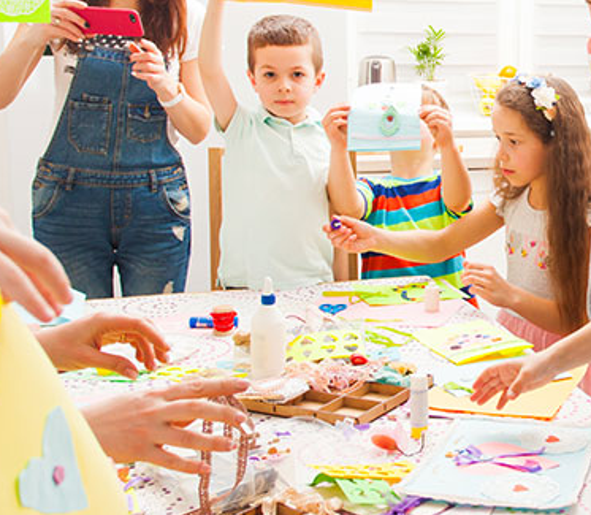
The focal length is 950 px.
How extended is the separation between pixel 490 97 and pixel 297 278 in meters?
2.14

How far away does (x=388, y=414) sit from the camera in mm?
1497

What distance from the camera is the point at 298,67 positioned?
7.88ft

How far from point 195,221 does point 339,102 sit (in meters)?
0.75

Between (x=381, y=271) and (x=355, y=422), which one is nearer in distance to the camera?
(x=355, y=422)

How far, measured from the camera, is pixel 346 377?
62.3 inches

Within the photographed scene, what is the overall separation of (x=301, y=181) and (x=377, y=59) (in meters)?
1.58

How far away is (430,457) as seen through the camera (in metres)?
1.33

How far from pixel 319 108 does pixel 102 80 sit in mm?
1652

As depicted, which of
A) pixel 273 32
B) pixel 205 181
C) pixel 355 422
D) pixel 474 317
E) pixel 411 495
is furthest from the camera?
pixel 205 181

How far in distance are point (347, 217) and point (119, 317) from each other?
117 centimetres

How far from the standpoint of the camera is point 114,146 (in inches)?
90.2

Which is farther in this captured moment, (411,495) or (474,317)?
(474,317)

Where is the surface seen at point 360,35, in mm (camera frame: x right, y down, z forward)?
(278, -954, 4189)

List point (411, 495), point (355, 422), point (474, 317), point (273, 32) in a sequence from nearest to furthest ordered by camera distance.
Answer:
point (411, 495) → point (355, 422) → point (474, 317) → point (273, 32)

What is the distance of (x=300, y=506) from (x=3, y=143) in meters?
2.58

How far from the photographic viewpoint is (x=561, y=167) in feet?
7.38

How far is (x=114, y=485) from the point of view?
672mm

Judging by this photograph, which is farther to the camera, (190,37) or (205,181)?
(205,181)

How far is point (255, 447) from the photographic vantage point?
1.33 meters

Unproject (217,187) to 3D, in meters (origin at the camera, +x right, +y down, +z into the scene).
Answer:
(-0.23, -0.20, 2.80)

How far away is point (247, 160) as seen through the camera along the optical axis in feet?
7.95

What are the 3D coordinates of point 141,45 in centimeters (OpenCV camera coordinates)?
(-34, -47, 212)
